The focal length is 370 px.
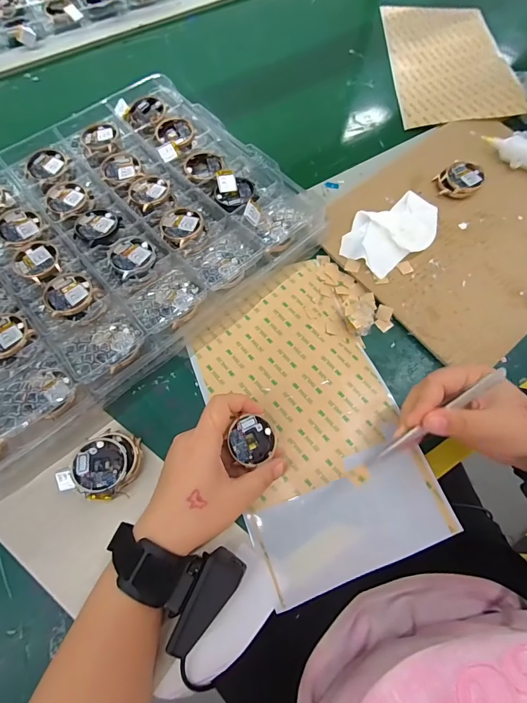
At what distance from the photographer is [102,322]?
344 millimetres

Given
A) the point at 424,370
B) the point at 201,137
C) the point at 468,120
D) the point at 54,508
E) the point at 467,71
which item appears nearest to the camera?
the point at 54,508

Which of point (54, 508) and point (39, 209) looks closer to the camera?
point (54, 508)

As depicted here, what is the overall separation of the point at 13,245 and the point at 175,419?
0.796ft

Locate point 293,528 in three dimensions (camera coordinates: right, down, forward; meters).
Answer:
(0.026, 0.152, 0.317)

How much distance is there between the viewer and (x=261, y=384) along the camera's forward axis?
364mm

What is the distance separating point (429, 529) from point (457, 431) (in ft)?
0.332

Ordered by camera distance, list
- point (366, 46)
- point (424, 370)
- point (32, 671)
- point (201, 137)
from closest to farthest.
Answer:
1. point (32, 671)
2. point (424, 370)
3. point (201, 137)
4. point (366, 46)

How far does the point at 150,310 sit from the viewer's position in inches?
13.49

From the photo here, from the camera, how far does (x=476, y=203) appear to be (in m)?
0.444

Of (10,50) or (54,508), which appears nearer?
(54,508)

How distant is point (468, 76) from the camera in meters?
0.556

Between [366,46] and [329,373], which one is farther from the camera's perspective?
[366,46]

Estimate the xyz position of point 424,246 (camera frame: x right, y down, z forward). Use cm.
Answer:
(17.8, -11.6, 41.4)

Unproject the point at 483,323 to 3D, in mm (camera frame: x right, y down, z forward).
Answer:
(229, -29, 389)

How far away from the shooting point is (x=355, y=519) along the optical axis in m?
0.319

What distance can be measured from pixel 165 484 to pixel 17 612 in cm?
15.9

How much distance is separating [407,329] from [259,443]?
0.652ft

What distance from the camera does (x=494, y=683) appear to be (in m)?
0.196

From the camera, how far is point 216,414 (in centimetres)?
29.1

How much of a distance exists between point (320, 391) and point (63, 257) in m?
0.295

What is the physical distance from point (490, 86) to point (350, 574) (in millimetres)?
658

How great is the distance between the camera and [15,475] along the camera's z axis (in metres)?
0.320
